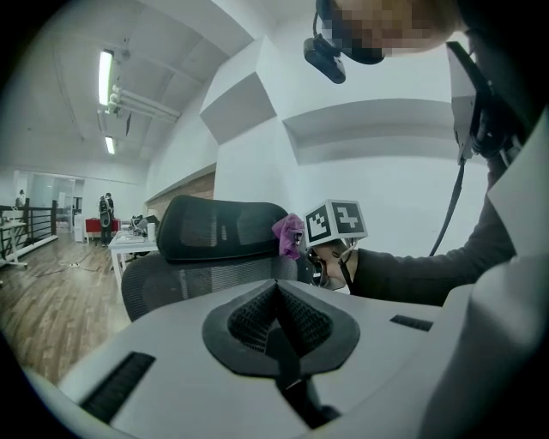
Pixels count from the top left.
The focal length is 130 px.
Comparing how far point x=339, y=207 and point x=209, y=122 are from the camera, the farther is point x=209, y=122.
Going straight from point x=373, y=189 to point x=241, y=166 covers 57.2 cm.
For point x=241, y=166 versus point x=302, y=249, the deeper object is point x=241, y=166.
Seen from the camera, of point x=184, y=243 and point x=373, y=189 the further one is point x=373, y=189.
Point x=242, y=177 sits 55.0 cm from the camera.
